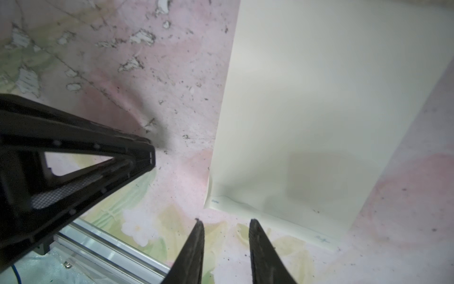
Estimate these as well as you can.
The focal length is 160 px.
For the fingers to line up with the cream sheet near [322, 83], the hand should shift 5.1 centimeters to the right.
The distance from the camera to the cream sheet is 8.5 centimeters.
